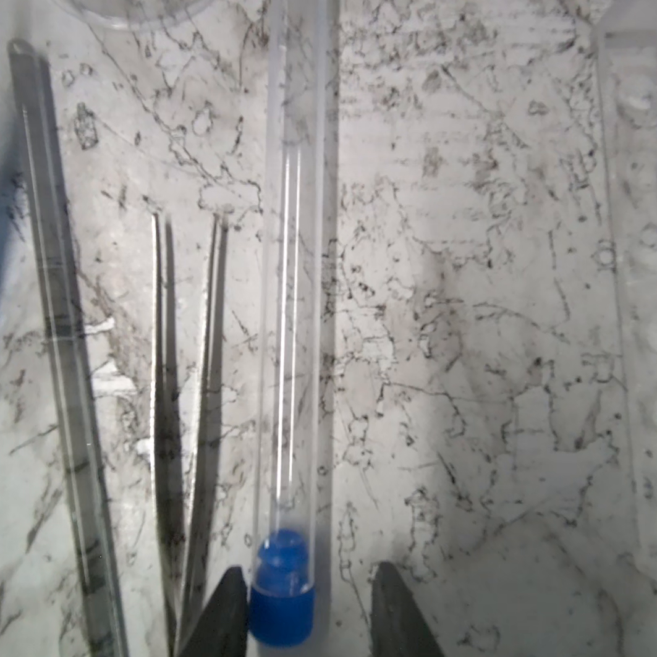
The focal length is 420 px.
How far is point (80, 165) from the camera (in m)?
0.107
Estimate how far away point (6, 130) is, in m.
0.106
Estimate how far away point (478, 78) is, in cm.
10.9
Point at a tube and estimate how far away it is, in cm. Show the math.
Location: (296, 119)
Opposite edges: (262, 322), (320, 324)
Size in the image = sqrt((320 - 262)**2 + (324 - 322)**2) = 58 px
Physical size ~ 1.5 cm
Distance = focal length * physical size / size in the image = 420 * 1.5 / 58 = 10.9 cm
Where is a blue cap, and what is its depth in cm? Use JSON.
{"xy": [280, 596], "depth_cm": 9.1}
